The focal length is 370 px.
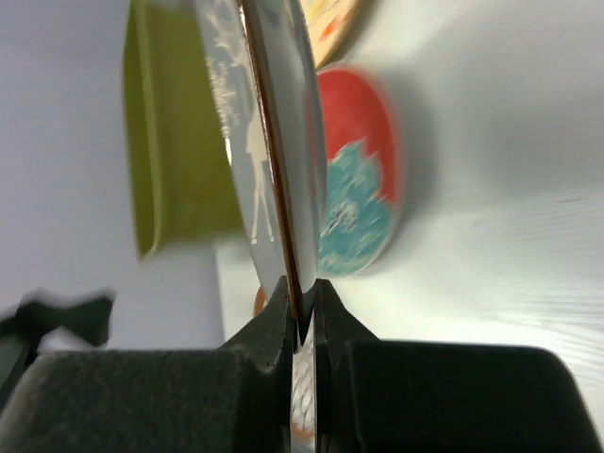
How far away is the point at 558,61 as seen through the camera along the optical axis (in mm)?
212

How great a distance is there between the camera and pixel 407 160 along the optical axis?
31.8 cm

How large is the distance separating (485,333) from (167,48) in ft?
1.586

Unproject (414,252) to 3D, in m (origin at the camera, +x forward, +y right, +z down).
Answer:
(0.318, 0.093, 0.020)

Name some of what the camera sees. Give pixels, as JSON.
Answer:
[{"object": "plate", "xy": [269, 142]}]

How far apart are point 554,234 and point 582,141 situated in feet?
0.180

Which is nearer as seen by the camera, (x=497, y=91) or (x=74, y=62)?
(x=497, y=91)

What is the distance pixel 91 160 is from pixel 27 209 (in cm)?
14.2

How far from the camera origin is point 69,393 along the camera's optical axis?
0.032 metres

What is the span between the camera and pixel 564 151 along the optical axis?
0.212 meters

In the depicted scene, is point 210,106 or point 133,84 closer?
point 210,106

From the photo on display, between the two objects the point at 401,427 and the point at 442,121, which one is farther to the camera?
the point at 442,121

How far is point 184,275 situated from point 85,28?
1.622 ft

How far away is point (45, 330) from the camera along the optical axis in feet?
1.229

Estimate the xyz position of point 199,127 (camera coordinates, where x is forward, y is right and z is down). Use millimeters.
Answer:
(488, -141, -133)

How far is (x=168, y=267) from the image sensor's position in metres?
0.784

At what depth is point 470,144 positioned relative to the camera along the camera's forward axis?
0.868ft

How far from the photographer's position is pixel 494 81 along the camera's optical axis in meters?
0.245
